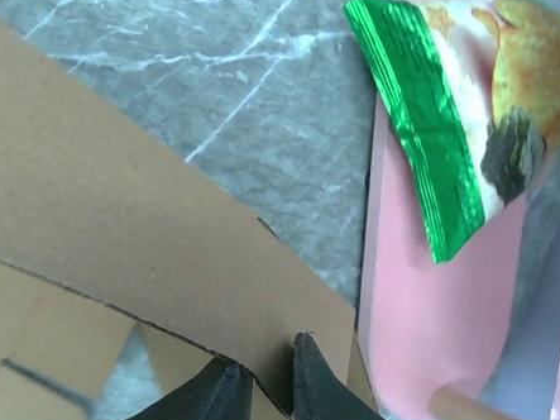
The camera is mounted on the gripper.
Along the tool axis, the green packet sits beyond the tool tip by 21.8 cm.
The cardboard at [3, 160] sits 9.7 cm from the camera.
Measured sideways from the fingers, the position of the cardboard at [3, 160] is 5.1 cm to the left.
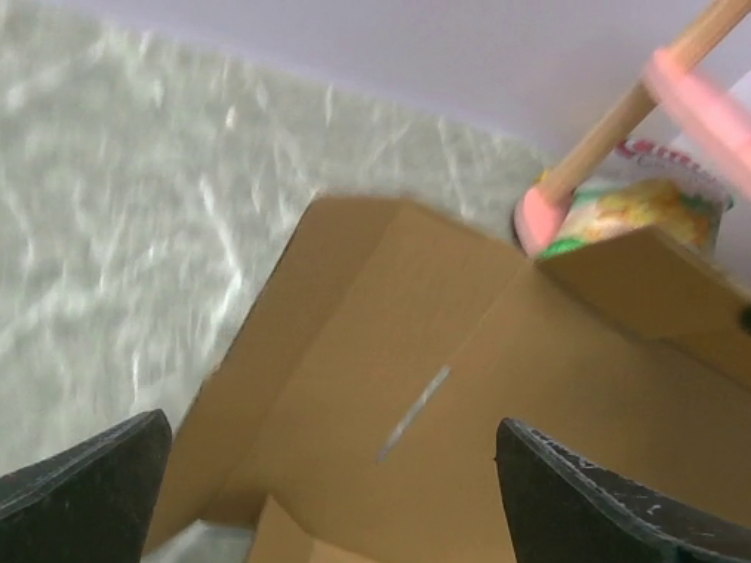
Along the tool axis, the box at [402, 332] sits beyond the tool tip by 7.8 cm.
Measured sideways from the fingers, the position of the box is 2.5 cm to the right.
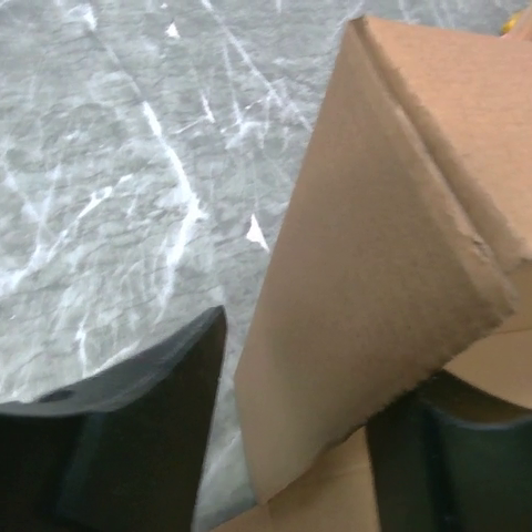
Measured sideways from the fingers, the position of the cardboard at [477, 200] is 3.1 cm to the right.
